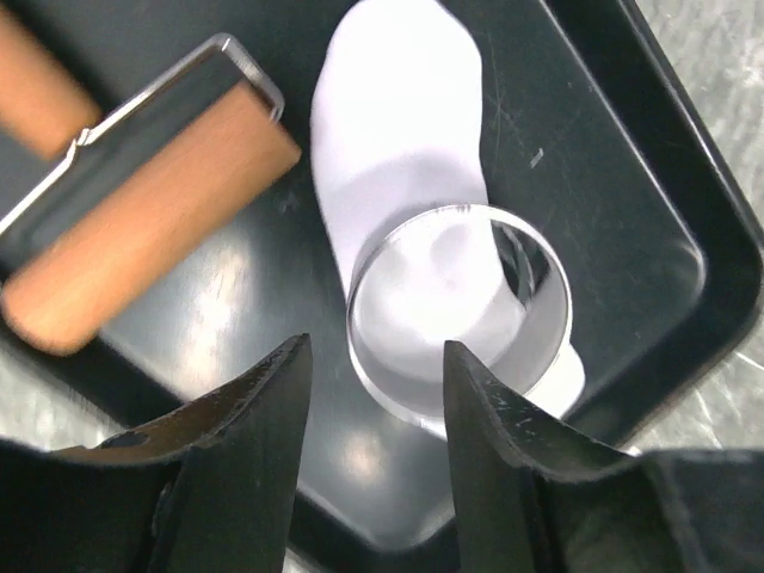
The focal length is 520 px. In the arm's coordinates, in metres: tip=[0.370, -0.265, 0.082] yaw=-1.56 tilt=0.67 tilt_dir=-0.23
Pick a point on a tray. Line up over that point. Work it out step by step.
Tray: pixel (607, 167)
Going straight down, the gripper lands at: (358, 301)
Offset right in the picture ≈ 0.107 m
Offset up in the picture ≈ 0.052 m
Picture right, in the arm's axes = (cos(yaw), sin(yaw)) = (cos(-1.56), sin(-1.56)) = (0.011, -1.000)
Picture up, in the arm's axes = (-sin(yaw), cos(yaw)) = (1.000, 0.011)
Move = offset right * picture right + offset up * picture up = 0.107 * (0.011, -1.000) + 0.052 * (1.000, 0.011) = (0.053, -0.106) m
Goal = tip + move = (0.370, -0.265) + (0.053, -0.106) = (0.423, -0.371) m
Length of the move = sqrt(0.053^2 + (-0.106)^2) = 0.119 m
Already lined up (within 0.02 m)? 0.119 >= 0.02, so no
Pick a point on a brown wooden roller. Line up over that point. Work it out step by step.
Brown wooden roller: pixel (234, 149)
Going straight down, the gripper lands at: (358, 301)
Offset right in the picture ≈ -0.040 m
Offset up in the picture ≈ 0.056 m
Picture right, in the arm's axes = (cos(yaw), sin(yaw)) = (cos(-1.56), sin(-1.56)) = (0.011, -1.000)
Picture up, in the arm's axes = (-sin(yaw), cos(yaw)) = (1.000, 0.011)
Move = offset right * picture right + offset up * picture up = -0.040 * (0.011, -1.000) + 0.056 * (1.000, 0.011) = (0.056, 0.041) m
Goal = tip + move = (0.370, -0.265) + (0.056, 0.041) = (0.426, -0.224) m
Length of the move = sqrt(0.056^2 + 0.041^2) = 0.069 m
Already lined up (within 0.02 m)? 0.069 >= 0.02, so no
